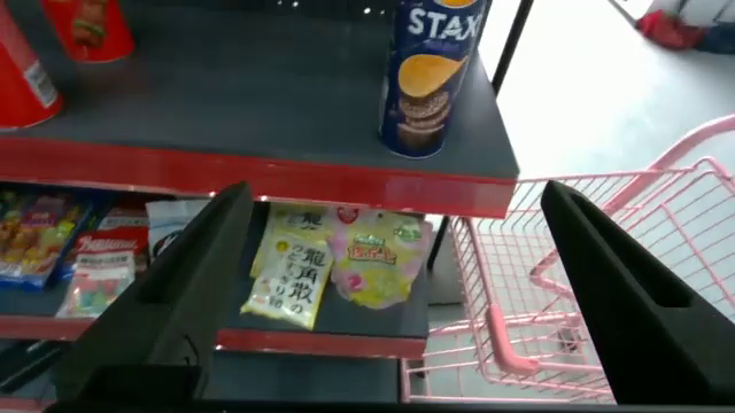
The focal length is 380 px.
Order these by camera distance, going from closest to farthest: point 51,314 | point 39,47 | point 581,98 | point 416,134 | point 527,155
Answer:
point 416,134 → point 39,47 → point 51,314 → point 527,155 → point 581,98

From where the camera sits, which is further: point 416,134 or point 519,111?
point 519,111

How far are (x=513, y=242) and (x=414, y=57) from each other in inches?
48.96

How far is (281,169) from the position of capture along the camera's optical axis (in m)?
0.339

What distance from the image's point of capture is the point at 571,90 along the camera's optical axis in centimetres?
230.5

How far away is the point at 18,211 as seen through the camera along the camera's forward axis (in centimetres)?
73.8

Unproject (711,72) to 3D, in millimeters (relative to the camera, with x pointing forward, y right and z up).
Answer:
(2586, 2325, 903)

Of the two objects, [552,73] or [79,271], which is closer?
[79,271]

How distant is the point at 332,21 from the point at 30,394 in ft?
3.769

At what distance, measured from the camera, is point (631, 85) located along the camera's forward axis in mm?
2404

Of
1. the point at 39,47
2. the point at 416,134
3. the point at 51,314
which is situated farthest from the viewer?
the point at 51,314

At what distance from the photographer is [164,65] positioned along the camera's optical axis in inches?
16.80

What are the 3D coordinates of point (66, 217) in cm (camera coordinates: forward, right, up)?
(74.0, -58.4, -2.1)

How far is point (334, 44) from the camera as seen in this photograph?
1.604 feet

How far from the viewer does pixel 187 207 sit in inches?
29.19

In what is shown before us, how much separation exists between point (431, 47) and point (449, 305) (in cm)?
109.1

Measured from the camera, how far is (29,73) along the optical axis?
324 mm

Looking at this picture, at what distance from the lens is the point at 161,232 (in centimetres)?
71.4

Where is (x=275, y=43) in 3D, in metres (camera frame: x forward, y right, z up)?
(0.481, -0.116, 0.207)

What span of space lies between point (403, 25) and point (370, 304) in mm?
526

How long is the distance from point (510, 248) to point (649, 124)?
1476 mm

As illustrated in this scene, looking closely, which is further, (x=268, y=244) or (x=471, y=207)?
(x=268, y=244)

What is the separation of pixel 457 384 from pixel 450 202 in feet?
2.964
